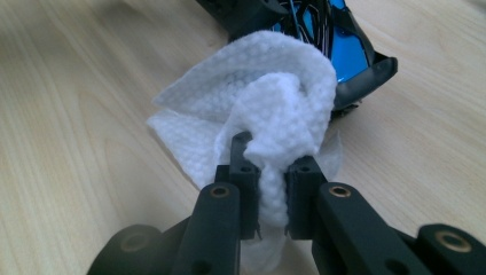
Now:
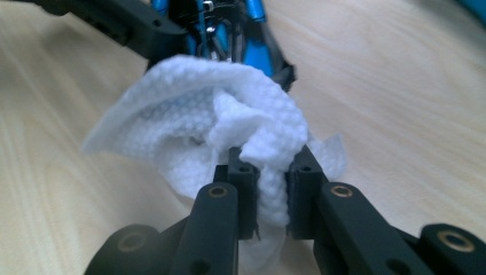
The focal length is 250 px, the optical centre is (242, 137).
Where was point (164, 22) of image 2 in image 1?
[271, 0]
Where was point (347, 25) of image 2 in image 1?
[418, 29]
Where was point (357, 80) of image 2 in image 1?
[430, 84]
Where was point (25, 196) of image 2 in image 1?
[84, 169]
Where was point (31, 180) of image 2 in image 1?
[89, 154]
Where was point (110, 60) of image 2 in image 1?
[169, 39]
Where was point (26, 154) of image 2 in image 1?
[83, 126]
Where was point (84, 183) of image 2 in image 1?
[147, 162]
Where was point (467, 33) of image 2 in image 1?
out of view
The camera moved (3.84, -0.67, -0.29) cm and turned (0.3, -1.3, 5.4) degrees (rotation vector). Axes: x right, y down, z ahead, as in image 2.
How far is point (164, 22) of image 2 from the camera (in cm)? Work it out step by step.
Same point in image 1: (271, 0)
Lens distortion: small
Corrected for the turn = (271, 0) rotated by (-0.3, 1.3, -5.4) degrees = (264, -1)
Parallax in x = 264 − 164 = 100 px
Pixels from centre = 264 − 242 = 22 px
Depth = (focal length × move right − pixels from centre × move ahead) ÷ parallax = (250 × 3.84 − 22 × (-0.29)) ÷ 100 = (960 − (-6.38)) ÷ 100 = 966.38 ÷ 100 = 9.7 cm
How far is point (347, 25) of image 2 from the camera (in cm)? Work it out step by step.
Same point in image 1: (418, 29)
Lens distortion: small
Corrected for the turn = (418, 29) rotated by (-0.3, 1.3, -5.4) degrees = (415, 12)
Parallax in x = 415 − 347 = 68 px
Pixels from centre = 415 − 242 = 173 px
Depth = (focal length × move right − pixels from centre × move ahead) ÷ parallax = (250 × 3.84 − 173 × (-0.29)) ÷ 68 = (960 − (-50.17)) ÷ 68 = 1010.17 ÷ 68 = 14.9 cm
